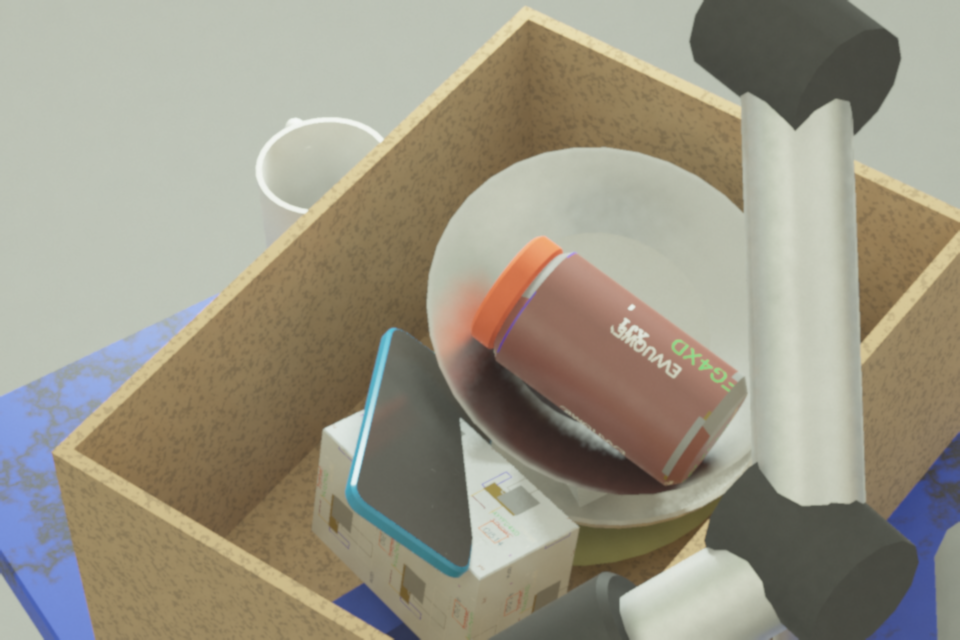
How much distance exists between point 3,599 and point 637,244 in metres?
1.10

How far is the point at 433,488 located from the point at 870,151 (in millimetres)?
1461

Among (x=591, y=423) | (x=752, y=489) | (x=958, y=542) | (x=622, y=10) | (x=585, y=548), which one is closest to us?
(x=752, y=489)

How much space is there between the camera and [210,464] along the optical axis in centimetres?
162.0

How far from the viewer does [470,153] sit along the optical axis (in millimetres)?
1712

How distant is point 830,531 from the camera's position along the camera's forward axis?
105.8 cm

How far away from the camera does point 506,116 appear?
5.670 ft

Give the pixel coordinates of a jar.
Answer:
[609, 360]

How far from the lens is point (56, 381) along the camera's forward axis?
1.76 m

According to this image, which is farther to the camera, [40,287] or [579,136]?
[40,287]

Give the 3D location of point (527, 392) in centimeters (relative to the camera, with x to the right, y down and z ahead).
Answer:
(2.5, 3.8, 157.8)

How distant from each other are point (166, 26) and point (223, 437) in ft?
4.88

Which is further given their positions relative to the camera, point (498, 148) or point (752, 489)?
point (498, 148)

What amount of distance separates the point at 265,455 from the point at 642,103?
0.29 meters

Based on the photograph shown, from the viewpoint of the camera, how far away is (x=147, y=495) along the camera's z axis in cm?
147.7

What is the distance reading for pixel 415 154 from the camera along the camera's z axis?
5.441ft

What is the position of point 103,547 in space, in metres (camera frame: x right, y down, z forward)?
(-0.192, 0.116, 1.532)

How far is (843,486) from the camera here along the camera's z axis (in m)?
1.07
